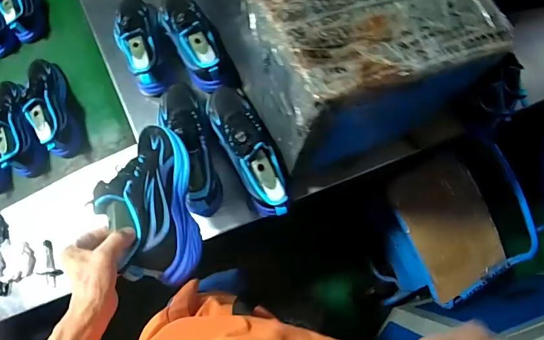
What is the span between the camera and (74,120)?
83.1cm

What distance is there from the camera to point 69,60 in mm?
887

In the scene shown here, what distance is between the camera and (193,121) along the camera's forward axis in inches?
28.81

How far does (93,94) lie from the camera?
87.2cm

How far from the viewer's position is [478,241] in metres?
1.025
